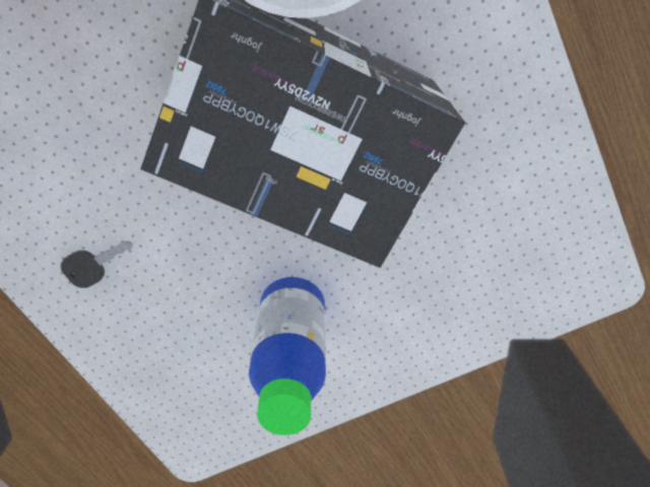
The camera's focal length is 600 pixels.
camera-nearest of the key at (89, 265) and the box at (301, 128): The box
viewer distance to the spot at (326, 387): 46.5 cm
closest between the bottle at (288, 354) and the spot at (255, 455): The bottle at (288, 354)
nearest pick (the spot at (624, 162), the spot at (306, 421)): The spot at (306, 421)
